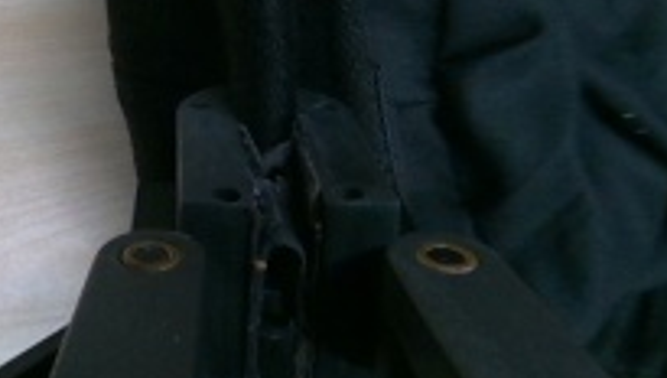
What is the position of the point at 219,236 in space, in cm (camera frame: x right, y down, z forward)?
(-1.3, 0.5, 8.2)

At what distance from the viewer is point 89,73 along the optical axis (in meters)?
0.18

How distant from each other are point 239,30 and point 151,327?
0.189 feet

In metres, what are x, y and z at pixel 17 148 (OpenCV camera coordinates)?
(-0.081, -0.010, 0.171)

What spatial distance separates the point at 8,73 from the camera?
0.17 meters

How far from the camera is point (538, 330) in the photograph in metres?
0.07

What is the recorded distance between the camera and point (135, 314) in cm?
6.4

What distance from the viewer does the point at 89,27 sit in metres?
0.18

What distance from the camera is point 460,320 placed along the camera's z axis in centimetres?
6.9

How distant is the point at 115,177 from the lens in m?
0.19

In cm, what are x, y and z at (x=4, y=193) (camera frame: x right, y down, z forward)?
(-8.4, 0.2, 17.1)

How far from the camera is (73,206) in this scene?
18.2 cm

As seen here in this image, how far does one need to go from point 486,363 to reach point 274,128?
53 millimetres

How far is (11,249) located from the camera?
17.5 centimetres
